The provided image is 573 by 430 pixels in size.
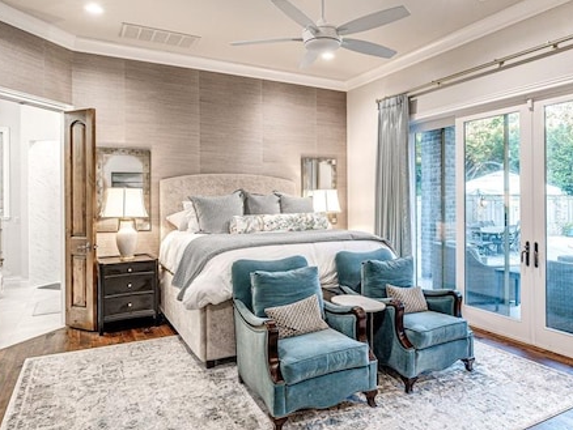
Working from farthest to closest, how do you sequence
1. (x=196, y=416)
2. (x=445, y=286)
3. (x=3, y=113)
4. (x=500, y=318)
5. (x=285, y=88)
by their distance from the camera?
1. (x=3, y=113)
2. (x=285, y=88)
3. (x=445, y=286)
4. (x=500, y=318)
5. (x=196, y=416)

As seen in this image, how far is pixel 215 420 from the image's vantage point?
2.80m

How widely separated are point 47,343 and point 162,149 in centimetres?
240

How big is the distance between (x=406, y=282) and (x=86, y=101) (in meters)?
3.99

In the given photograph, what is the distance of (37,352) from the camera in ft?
13.8

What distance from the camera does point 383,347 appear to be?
10.8 ft

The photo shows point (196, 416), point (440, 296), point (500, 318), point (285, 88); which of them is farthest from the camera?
point (285, 88)

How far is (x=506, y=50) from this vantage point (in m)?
4.01

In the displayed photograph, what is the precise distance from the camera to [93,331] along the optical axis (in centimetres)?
475

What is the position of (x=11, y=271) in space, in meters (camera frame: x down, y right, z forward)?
(0.91, -4.48, 7.55)

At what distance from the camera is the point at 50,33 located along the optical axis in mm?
4638

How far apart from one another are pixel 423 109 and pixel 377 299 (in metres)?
2.70

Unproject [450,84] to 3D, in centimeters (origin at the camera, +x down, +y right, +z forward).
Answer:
(-143, 180, 467)

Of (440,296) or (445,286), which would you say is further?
(445,286)

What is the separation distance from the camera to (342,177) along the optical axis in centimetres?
654

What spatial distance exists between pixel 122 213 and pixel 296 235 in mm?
2027

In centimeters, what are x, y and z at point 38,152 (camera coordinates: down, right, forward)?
(-105, -408, 759)

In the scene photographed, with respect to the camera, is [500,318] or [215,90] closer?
[500,318]

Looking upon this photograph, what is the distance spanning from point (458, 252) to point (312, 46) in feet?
9.67

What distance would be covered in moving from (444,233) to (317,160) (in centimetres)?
216

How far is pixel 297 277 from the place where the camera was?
3.25 metres

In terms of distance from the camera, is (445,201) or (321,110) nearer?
(445,201)

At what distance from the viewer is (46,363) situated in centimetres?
388
